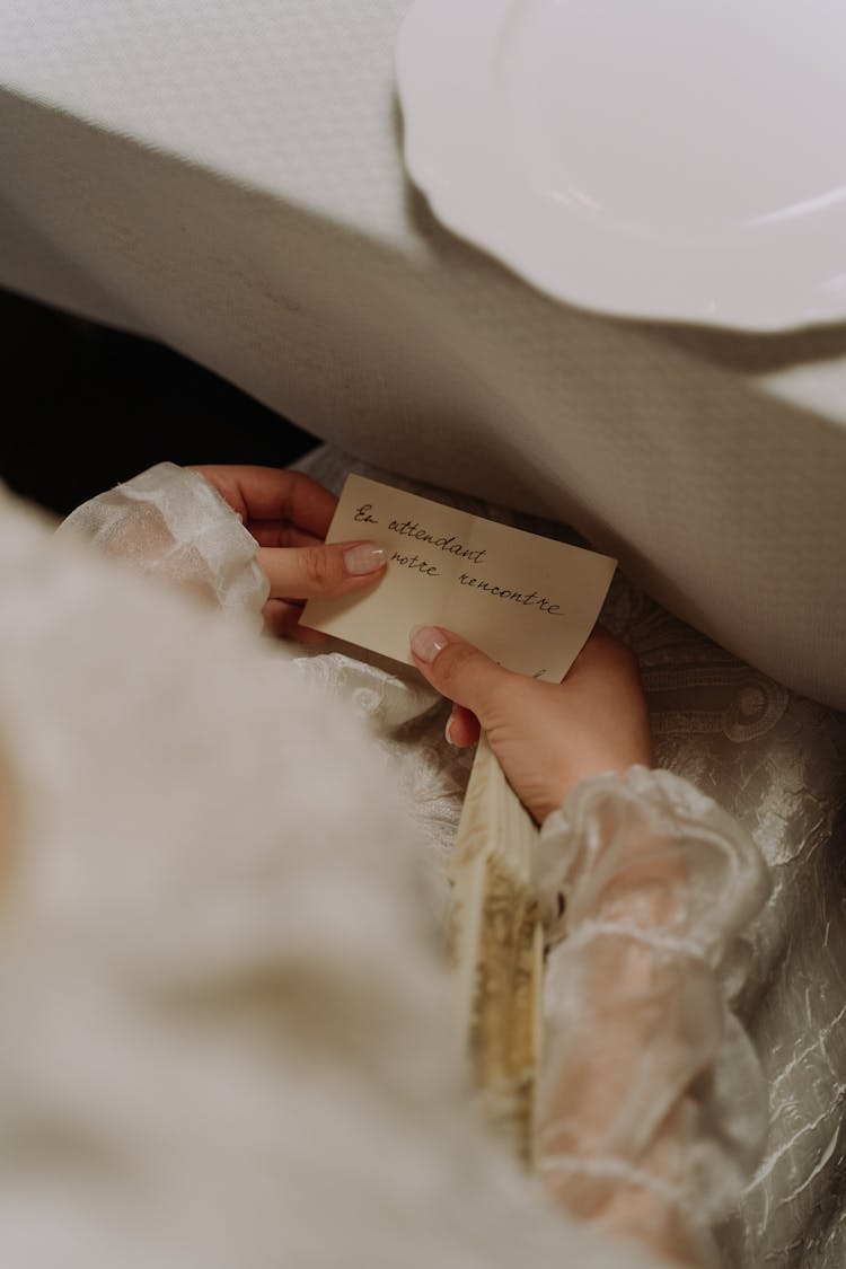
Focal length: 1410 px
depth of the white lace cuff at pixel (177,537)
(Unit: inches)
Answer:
The depth is 17.6 inches.
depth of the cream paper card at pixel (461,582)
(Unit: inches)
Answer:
The depth is 18.3 inches.
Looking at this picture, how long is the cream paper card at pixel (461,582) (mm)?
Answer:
Around 92 millimeters, longest side.
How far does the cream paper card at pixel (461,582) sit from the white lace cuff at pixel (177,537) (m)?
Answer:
approx 0.093 meters
